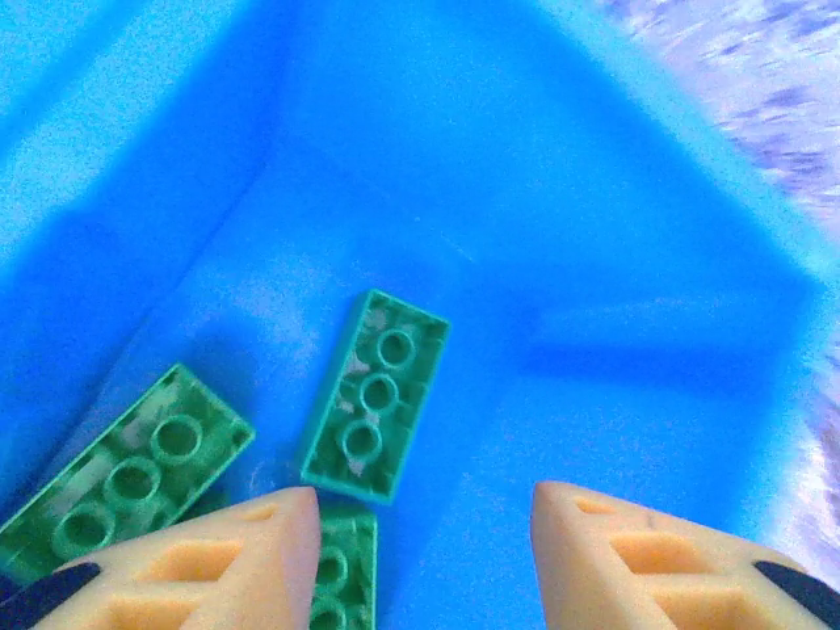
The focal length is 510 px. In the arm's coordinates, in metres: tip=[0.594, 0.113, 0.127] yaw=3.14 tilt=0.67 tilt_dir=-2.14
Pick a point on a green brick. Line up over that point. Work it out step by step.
Green brick: at (345, 587)
Going straight down, the gripper lands at: (330, 450)
Gap right in the image ≈ 0.004 m
Gap up in the image ≈ -0.043 m
Image right, in the arm's axes = (cos(yaw), sin(yaw)) = (cos(3.14), sin(3.14)) = (-1.000, 0.002)
Image up, in the arm's axes = (-sin(yaw), cos(yaw)) = (-0.002, -1.000)
Move = gap right · image right + gap up · image up = 0.004 · (-1.000, 0.002) + (-0.043) · (-0.002, -1.000) = (-0.004, 0.043) m
Goal = tip + move = (0.594, 0.113) + (-0.004, 0.043) = (0.590, 0.156) m
Distance to move = √((-0.004)² + 0.043²) = 0.043 m
Lined up to begin with (within 0.02 m)? 0.043 ≥ 0.02, so no
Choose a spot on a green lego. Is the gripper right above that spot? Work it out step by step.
Green lego: at (152, 462)
Going straight down, the gripper lands at: (330, 450)
Gap right in the image ≈ -0.051 m
Gap up in the image ≈ 0.001 m
Image right, in the arm's axes = (cos(yaw), sin(yaw)) = (cos(3.14), sin(3.14)) = (-1.000, 0.002)
Image up, in the arm's axes = (-sin(yaw), cos(yaw)) = (-0.002, -1.000)
Move = gap right · image right + gap up · image up = -0.051 · (-1.000, 0.002) + 0.001 · (-0.002, -1.000) = (0.051, -0.001) m
Goal = tip + move = (0.594, 0.113) + (0.051, -0.001) = (0.645, 0.112) m
Distance to move = √(0.051² + (-0.001)²) = 0.051 m
Lined up (within 0.02 m)? 0.051 ≥ 0.02, so no
